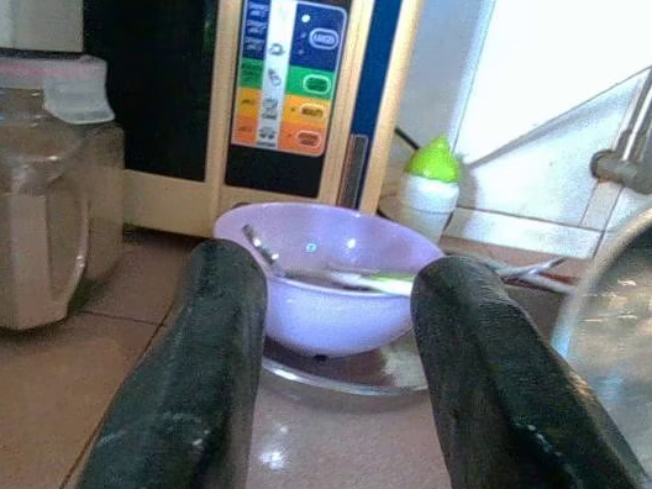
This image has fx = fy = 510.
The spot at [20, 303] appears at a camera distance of 251 millimeters.
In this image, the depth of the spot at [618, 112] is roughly 523 millimeters.
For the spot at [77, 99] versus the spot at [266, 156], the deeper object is the spot at [266, 156].
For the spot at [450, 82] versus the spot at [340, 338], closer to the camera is the spot at [340, 338].
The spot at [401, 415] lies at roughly 265 millimeters from the camera.
